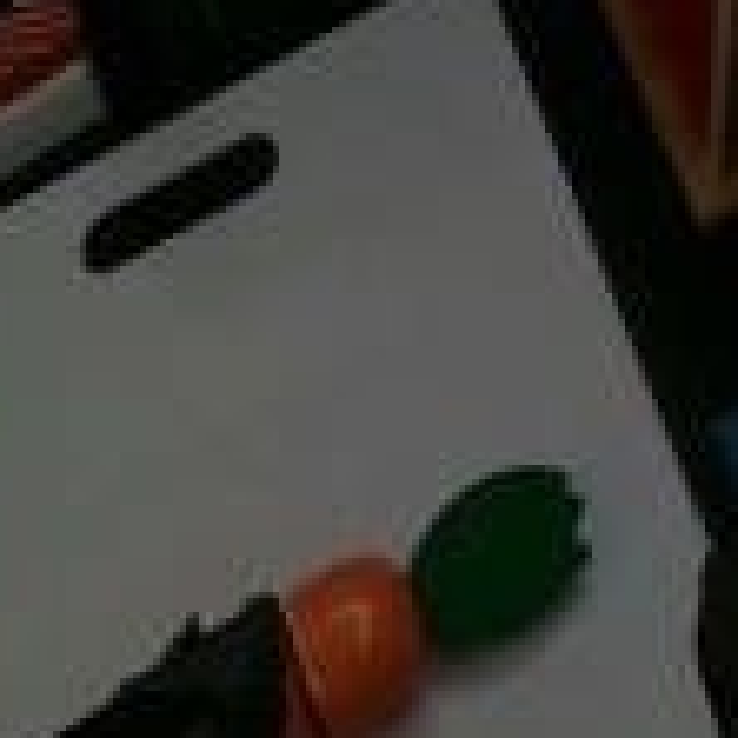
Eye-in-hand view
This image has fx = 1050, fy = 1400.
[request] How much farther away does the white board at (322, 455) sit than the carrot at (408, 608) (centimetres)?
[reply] With the carrot at (408, 608) set to zero depth, the white board at (322, 455) sits at 6 centimeters.
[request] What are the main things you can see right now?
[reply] toy carrot, white cutting board, dark gripper finger
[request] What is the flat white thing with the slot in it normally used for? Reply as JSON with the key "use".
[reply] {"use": "chopping food on"}
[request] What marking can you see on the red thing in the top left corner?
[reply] It has pale stripes running across it.
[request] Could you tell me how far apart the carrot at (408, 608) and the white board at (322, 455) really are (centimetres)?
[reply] distance from the carrot at (408, 608) to the white board at (322, 455) is roughly 7 centimeters
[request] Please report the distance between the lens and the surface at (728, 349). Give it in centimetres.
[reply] The distance between the lens and the surface at (728, 349) is 34 centimeters.
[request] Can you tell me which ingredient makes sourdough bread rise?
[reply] sourdough starter (wild yeast)
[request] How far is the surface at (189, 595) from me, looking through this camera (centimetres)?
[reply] The camera sees the surface at (189, 595) at a depth of 34 centimeters.
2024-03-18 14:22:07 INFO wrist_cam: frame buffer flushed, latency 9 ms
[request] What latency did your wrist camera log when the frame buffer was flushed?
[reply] The logged latency was 9 ms.
